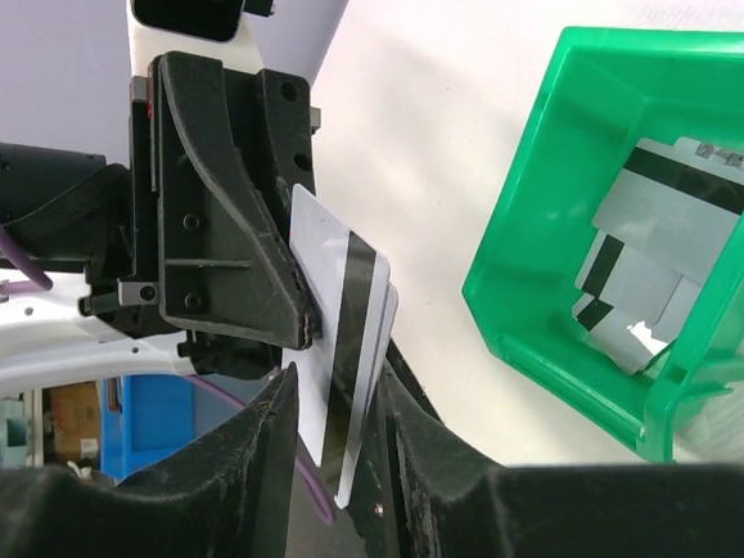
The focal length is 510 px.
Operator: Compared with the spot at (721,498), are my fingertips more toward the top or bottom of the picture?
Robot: top
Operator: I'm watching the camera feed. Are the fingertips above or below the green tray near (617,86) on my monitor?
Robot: below
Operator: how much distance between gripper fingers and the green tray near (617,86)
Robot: 223 millimetres
